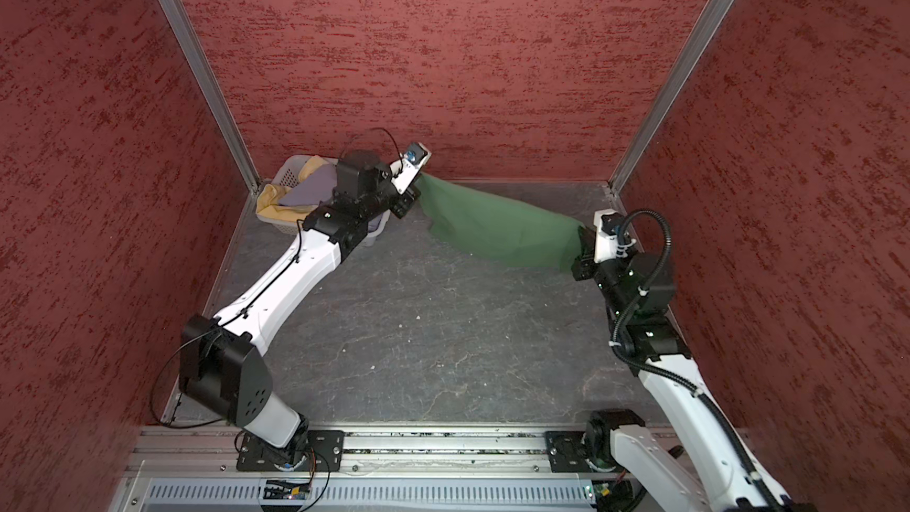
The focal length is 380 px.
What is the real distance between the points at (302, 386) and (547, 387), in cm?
54.1
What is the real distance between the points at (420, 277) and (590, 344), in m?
0.445
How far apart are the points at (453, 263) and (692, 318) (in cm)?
60.9
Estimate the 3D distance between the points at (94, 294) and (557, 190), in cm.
119.3
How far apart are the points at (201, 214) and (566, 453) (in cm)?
101.3
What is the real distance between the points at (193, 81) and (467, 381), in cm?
99.3
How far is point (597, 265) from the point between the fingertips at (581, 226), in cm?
11.1
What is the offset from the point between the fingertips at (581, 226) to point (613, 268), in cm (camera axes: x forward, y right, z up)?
-10.7, 1.0, -7.0
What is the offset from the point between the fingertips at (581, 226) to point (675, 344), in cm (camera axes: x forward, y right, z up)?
-21.3, 4.5, -16.7
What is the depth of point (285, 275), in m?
0.502
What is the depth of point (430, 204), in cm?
86.6
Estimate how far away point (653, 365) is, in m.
0.532
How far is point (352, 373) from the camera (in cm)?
85.1
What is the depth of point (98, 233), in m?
0.667
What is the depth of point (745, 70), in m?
0.801
